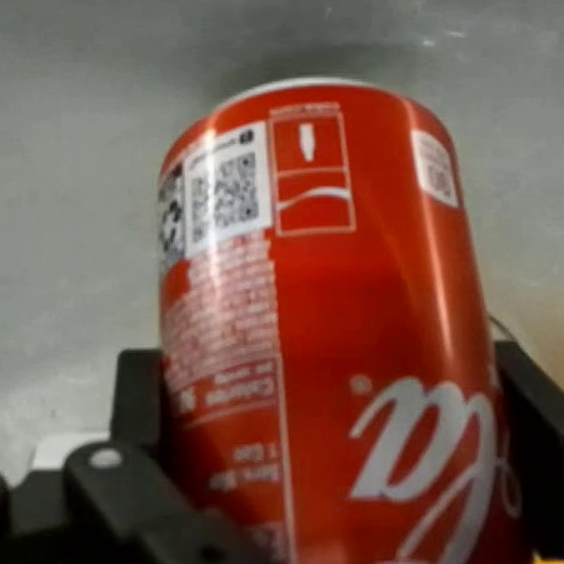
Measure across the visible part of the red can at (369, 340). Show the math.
True span: about 5.2 cm
Endpoints: (163, 377), (486, 320)
Apparent span = sqrt((486 - 163)^2 + (377 - 320)^2) = 328 px
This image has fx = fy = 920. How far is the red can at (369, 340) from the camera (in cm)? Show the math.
Distance from the camera = focal length * true span / apparent span = 920 * 5.2 / 328 = 14.6 cm
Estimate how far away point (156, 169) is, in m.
0.204
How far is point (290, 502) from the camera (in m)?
0.128
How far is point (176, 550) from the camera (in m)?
0.096
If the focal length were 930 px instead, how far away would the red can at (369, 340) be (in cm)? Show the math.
Distance from the camera = focal length * true span / apparent span = 930 * 5.2 / 328 = 14.7 cm
